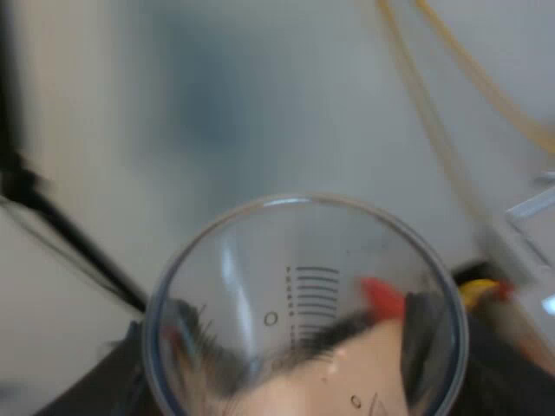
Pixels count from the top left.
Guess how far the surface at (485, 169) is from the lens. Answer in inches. 31.1
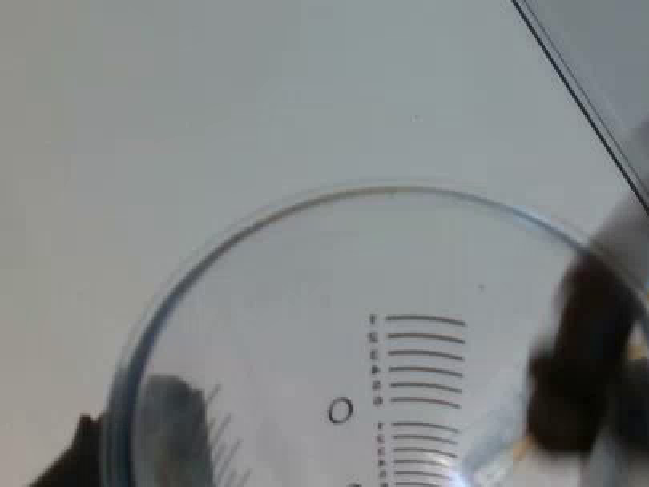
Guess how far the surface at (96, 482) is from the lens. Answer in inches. 3.6
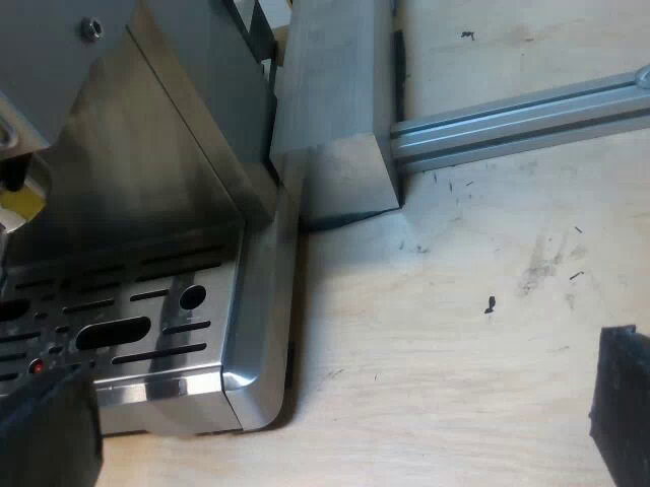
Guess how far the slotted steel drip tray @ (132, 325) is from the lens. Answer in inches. 16.2
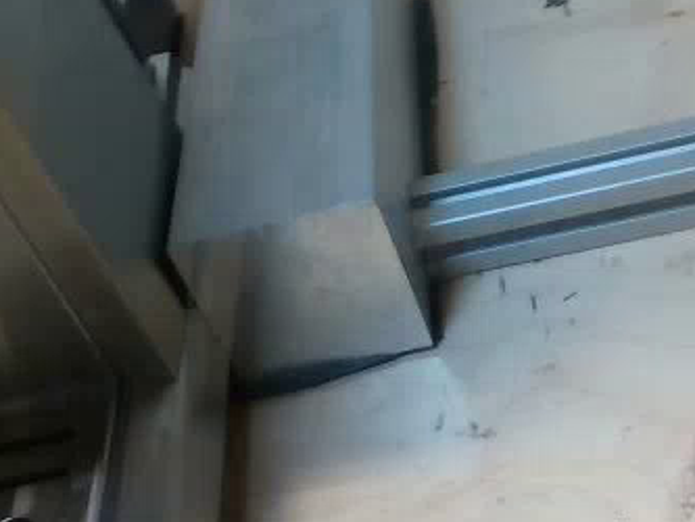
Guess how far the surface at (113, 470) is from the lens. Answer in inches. 16.2
